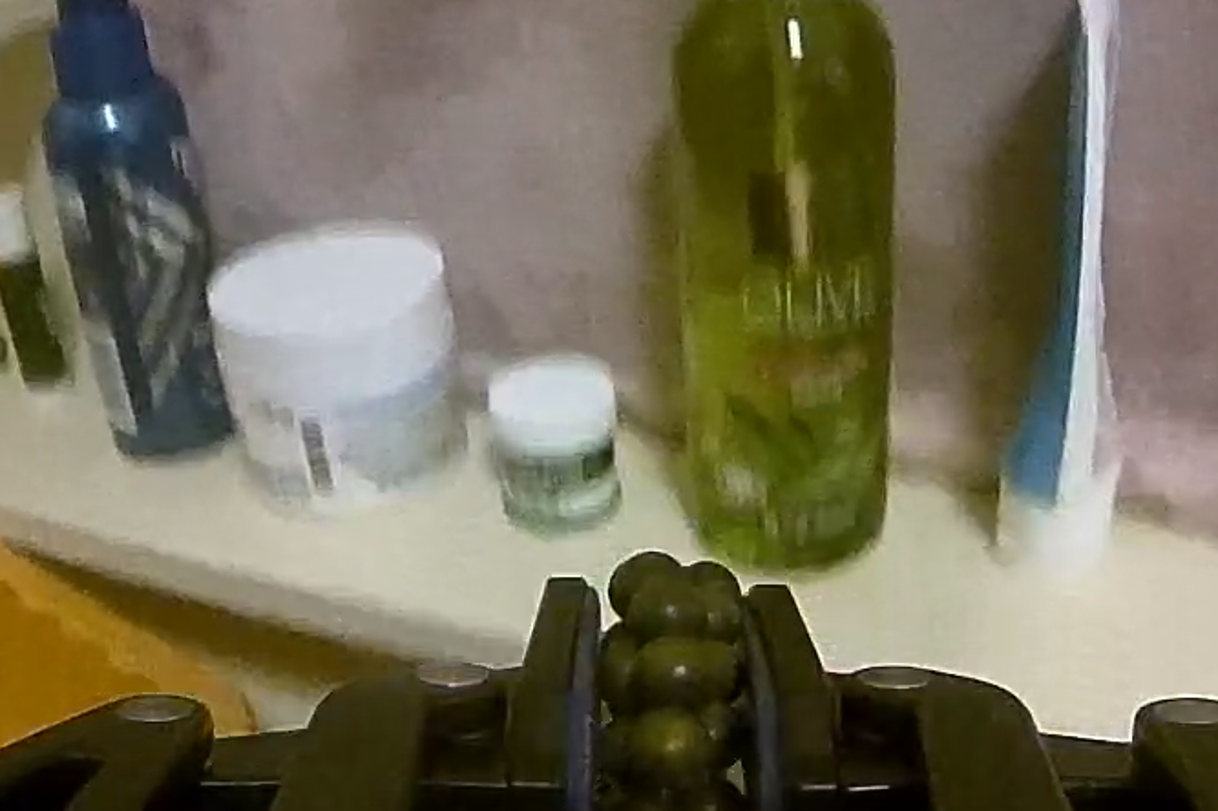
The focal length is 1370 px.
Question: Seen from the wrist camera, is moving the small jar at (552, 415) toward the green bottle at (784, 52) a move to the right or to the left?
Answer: right

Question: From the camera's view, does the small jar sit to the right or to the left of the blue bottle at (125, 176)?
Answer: right

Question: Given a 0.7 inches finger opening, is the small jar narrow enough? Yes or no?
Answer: no

